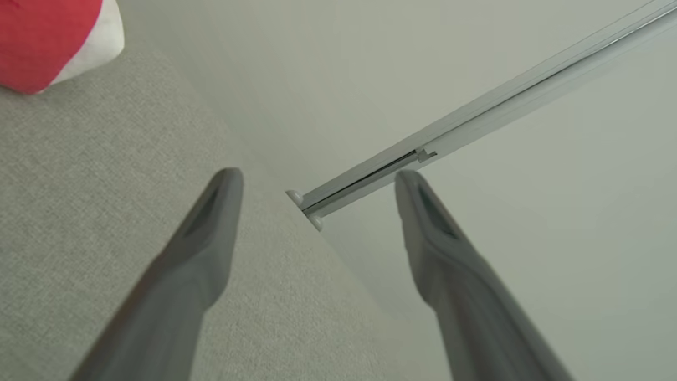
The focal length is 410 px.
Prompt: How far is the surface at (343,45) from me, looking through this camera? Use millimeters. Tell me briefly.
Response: The range from the camera to the surface at (343,45) is 641 millimeters.

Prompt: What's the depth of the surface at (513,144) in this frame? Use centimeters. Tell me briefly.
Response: In this image, the depth of the surface at (513,144) is roughly 72.3 centimeters.

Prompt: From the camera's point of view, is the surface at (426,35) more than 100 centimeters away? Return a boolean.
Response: false

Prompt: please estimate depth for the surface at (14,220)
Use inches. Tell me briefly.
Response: In camera coordinates, the surface at (14,220) has a depth of 7.3 inches.

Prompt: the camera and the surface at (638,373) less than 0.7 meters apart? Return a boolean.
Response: false

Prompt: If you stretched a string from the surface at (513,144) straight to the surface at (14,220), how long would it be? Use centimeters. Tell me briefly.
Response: A string stretched from the surface at (513,144) to the surface at (14,220) would measure 71.3 centimeters.

